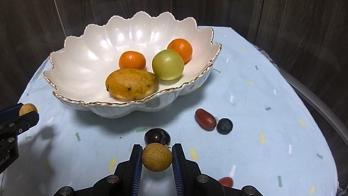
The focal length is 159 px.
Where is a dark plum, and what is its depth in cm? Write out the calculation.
Pixel: (157, 136)
Endpoints: (144, 136), (170, 136)
Size in pixels = 170 - 144 = 26 px
Real size ~ 2.8 cm
Distance from the camera = focal length * real size / size in pixels = 159 * 2.8 / 26 = 17.1 cm
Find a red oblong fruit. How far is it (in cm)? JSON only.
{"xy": [205, 119], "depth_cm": 19.0}
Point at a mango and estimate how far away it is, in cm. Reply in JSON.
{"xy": [132, 82], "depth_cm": 20.5}
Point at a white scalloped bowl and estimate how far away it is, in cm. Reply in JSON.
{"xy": [92, 58], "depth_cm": 29.9}
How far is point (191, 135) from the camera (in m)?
0.191
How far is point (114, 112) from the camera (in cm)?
16.0
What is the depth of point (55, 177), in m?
0.157
